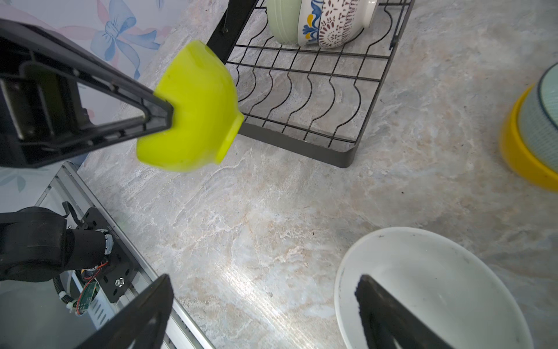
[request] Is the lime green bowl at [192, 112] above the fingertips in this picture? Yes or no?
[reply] yes
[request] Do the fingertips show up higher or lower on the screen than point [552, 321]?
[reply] higher
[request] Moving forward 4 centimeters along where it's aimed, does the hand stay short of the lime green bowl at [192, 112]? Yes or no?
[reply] yes
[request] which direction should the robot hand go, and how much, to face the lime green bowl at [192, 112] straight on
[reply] left 5.6 centimeters / up 6.1 centimeters
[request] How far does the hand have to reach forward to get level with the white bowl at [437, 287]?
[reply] 7.4 centimeters
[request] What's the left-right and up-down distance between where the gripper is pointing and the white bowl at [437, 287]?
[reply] right 18.0 centimeters / down 10.5 centimeters
